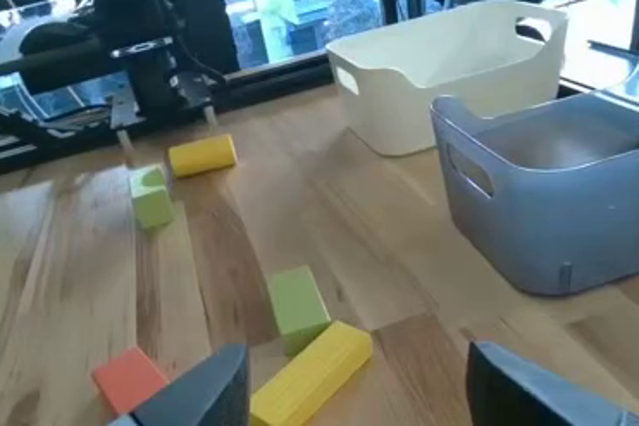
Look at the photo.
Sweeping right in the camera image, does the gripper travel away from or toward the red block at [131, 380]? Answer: Away from.
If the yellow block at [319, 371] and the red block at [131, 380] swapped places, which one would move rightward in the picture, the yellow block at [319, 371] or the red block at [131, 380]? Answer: The red block.
